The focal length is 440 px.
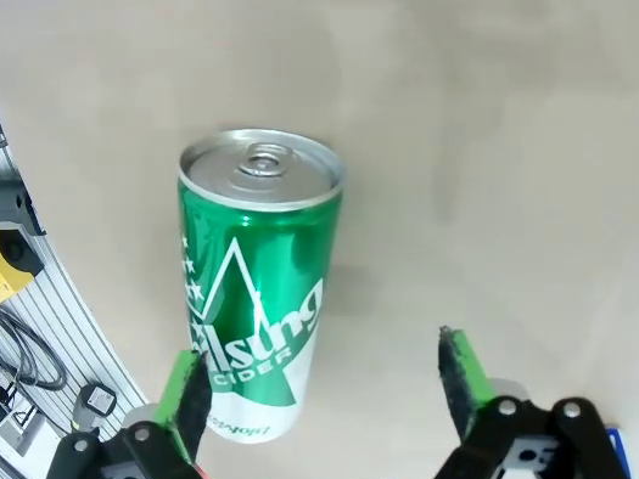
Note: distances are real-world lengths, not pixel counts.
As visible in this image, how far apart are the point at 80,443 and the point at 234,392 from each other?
0.071 m

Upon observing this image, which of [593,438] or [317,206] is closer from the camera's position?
[593,438]

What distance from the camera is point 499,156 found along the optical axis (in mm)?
138

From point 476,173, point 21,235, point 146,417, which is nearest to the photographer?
point 146,417

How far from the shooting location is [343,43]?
0.127 m

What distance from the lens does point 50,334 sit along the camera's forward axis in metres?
0.503

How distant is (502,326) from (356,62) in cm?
12.7

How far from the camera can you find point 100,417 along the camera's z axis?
1.716 feet

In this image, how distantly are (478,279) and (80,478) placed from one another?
153mm

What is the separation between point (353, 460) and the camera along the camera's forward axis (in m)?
0.264

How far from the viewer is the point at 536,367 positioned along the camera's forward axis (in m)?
0.190

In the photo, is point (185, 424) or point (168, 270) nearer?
point (185, 424)

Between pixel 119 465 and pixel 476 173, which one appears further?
pixel 476 173

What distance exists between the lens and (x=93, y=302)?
0.732ft

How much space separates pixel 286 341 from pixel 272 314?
0.015m

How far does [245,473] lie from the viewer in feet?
1.009

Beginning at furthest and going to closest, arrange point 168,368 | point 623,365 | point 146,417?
point 168,368 → point 623,365 → point 146,417

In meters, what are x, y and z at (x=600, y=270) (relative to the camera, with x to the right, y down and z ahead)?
(0.116, 0.013, 0.154)

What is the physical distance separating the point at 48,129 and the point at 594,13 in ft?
0.713

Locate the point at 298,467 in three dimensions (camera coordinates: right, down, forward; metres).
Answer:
(-0.016, 0.164, 0.284)

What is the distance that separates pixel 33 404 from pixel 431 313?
0.806m

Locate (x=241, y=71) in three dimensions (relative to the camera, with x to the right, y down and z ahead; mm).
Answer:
(-27, -57, 138)

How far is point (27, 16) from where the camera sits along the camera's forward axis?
13.6cm
